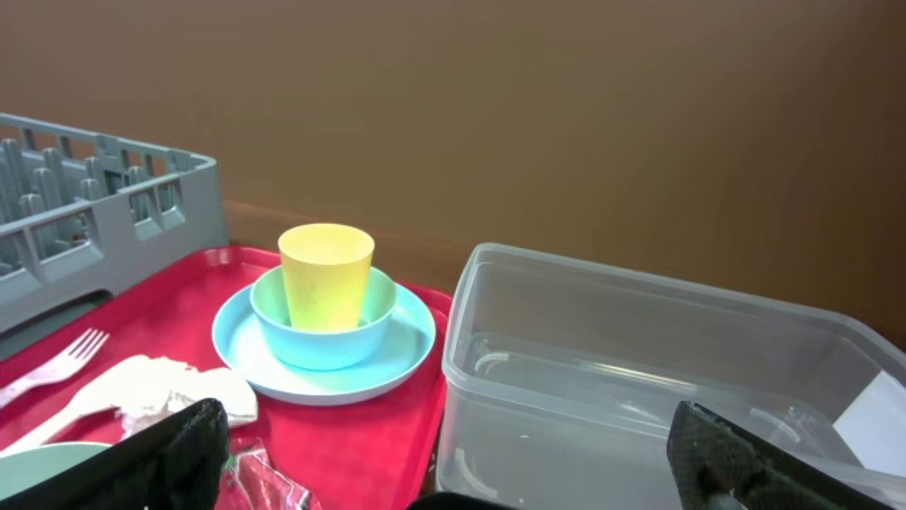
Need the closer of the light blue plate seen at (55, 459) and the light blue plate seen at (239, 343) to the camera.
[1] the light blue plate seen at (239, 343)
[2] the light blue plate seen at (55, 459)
[2]
